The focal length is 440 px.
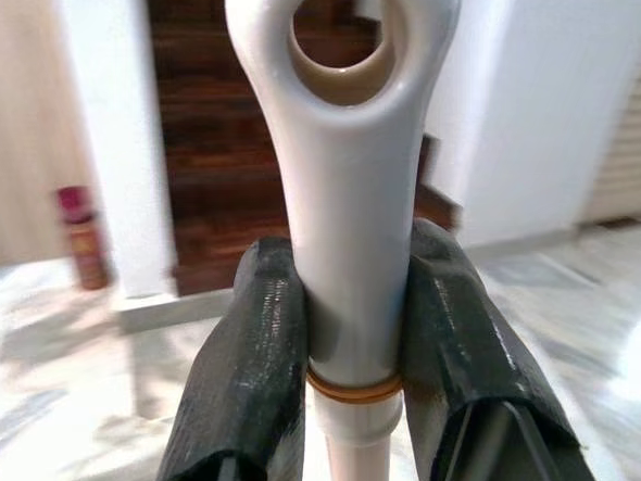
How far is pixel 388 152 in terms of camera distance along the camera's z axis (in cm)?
6.3

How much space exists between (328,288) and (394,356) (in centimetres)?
2.4

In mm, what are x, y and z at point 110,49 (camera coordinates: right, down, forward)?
(-410, -373, 849)

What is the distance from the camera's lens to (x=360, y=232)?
68mm

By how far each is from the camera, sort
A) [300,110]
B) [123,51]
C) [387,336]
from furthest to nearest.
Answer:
[123,51] → [387,336] → [300,110]

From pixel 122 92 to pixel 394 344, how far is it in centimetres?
96.0

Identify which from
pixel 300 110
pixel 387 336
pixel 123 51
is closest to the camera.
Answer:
pixel 300 110

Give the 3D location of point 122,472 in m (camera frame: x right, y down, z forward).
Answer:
(-0.384, 0.450, 0.859)

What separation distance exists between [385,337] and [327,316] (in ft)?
0.04

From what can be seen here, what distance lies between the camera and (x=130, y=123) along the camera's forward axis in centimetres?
92.0

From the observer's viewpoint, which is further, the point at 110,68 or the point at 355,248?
the point at 110,68

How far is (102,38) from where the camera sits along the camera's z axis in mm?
839

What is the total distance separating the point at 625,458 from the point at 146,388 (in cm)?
104.6

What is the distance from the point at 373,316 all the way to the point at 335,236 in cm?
1.8

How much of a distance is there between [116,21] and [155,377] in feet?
2.56

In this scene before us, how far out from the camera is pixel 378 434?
0.347 ft

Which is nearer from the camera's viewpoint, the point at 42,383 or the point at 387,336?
the point at 387,336

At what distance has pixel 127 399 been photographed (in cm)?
100.0

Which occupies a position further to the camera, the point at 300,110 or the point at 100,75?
the point at 100,75

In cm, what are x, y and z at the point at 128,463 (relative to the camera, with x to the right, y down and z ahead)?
(-37.9, 43.9, 87.6)

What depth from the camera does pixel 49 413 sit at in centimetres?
96.1

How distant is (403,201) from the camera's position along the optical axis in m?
0.07

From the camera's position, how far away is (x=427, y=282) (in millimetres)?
76
